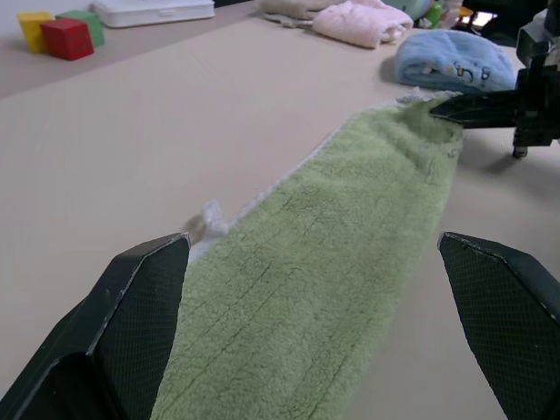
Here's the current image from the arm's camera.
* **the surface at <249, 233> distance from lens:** 22 centimeters
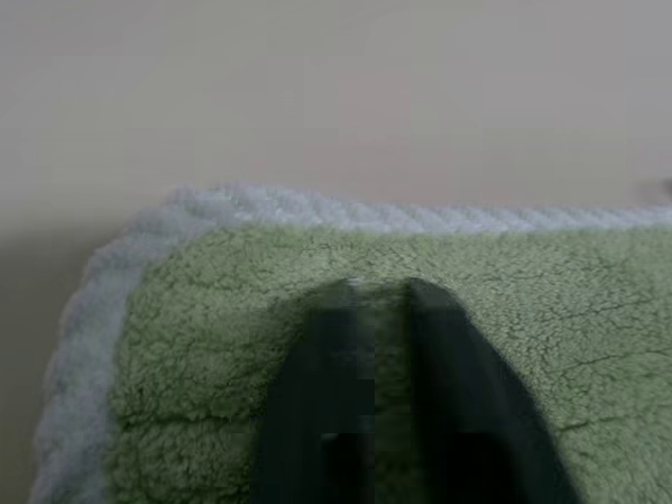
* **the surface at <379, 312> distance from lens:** 10 centimeters
